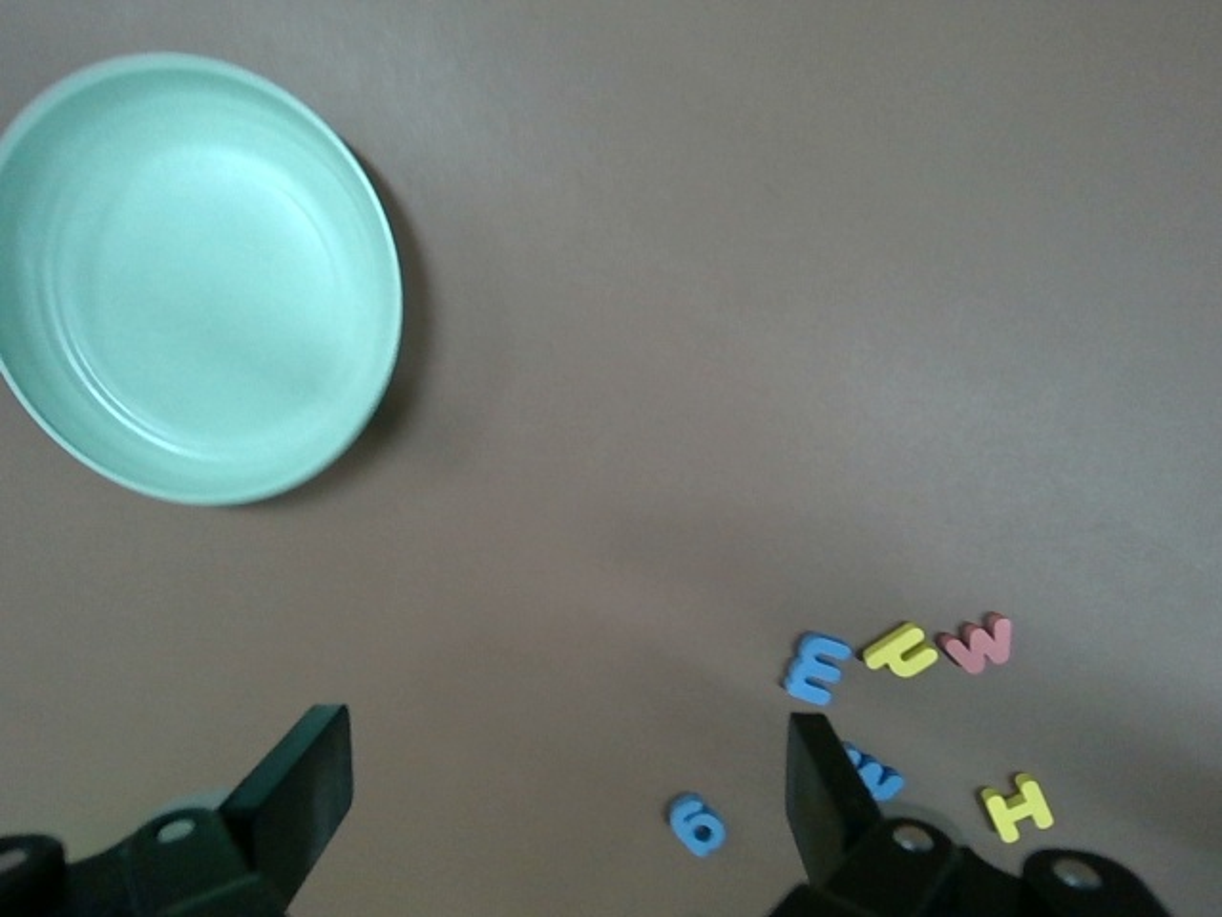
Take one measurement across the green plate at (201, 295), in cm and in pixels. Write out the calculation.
Actual span ≈ 19.9 cm
Edges: (201, 58), (201, 503)
Apparent span = 503 - 58 = 445 px
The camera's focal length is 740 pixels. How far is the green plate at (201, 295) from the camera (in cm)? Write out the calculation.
Depth = focal length * actual span / apparent span = 740 * 19.9 / 445 = 33.1 cm
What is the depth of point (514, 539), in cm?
38.6
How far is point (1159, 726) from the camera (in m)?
0.41
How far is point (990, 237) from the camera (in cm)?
35.6
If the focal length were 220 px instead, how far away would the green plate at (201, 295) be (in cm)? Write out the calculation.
Depth = focal length * actual span / apparent span = 220 * 19.9 / 445 = 9.8 cm
